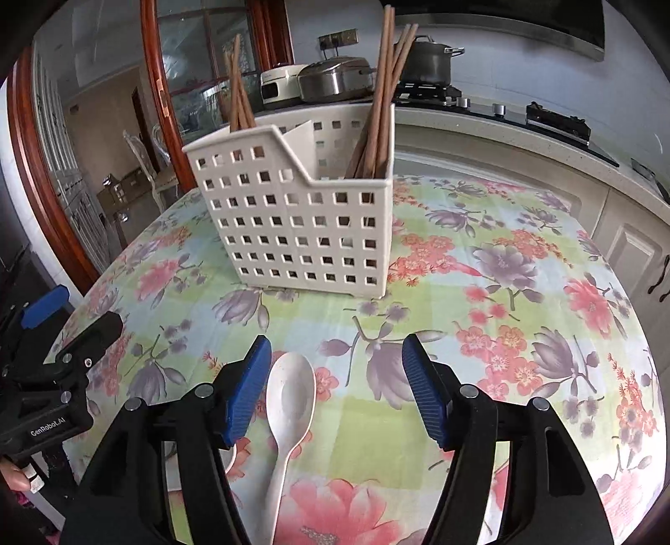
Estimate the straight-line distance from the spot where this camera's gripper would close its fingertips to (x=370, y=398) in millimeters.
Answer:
57

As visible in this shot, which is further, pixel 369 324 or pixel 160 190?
pixel 160 190

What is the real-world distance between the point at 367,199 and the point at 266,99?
1286 millimetres

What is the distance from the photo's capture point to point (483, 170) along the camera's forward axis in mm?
518

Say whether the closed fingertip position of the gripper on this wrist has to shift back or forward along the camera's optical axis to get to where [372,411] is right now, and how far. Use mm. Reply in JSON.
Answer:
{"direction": "forward", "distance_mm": 22}

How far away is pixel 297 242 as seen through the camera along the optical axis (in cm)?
19.5

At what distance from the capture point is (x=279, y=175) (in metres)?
0.16

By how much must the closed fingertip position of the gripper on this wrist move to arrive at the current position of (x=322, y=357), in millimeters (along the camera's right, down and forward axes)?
(-12, 23, 57)

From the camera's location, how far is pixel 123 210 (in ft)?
10.56

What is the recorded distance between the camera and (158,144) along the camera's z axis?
2353 mm

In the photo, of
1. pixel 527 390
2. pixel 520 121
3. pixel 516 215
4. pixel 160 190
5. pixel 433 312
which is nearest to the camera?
pixel 527 390

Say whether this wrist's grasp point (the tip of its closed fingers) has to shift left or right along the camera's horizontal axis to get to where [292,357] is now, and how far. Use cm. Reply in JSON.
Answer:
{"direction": "left", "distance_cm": 2.9}

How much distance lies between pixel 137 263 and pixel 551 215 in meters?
0.68

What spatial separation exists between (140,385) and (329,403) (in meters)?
0.18

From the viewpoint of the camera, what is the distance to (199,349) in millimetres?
200

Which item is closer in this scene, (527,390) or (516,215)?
(527,390)

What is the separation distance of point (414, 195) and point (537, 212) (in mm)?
209

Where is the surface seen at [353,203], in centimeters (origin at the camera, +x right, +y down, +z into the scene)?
(1.0, -4.6, 16.0)

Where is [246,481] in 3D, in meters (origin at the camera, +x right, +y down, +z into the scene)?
(-0.058, 0.131, 0.119)

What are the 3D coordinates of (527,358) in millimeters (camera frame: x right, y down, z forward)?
(151, 64, 156)

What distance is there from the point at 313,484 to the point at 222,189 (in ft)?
0.69

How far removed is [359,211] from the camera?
163 mm

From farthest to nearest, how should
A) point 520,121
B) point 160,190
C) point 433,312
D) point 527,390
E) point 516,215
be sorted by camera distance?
point 160,190 → point 520,121 → point 516,215 → point 433,312 → point 527,390

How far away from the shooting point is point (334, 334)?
20.0cm

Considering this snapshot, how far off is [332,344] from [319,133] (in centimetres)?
17.8

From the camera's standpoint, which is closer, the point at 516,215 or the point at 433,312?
the point at 433,312

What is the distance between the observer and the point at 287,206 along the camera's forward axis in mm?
173
